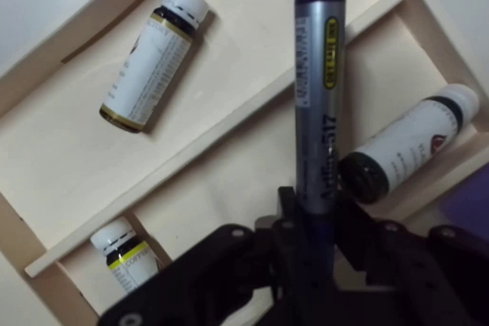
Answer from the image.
1. What is the true 3D distance from the yellow-banded bottle at (128, 256) to the small bottle at (149, 70)? In cm, please. Round it.
About 10 centimetres
2. Say the depth of the small bottle at (149, 70). In cm, please. Round it.
About 18 centimetres
3. What's the actual width across the dark-bottomed bottle at (409, 141)? In cm, please. Round it.
About 2 centimetres
4. Which has the larger depth value, the dark-bottomed bottle at (409, 141) or the yellow-banded bottle at (128, 256)?
The yellow-banded bottle
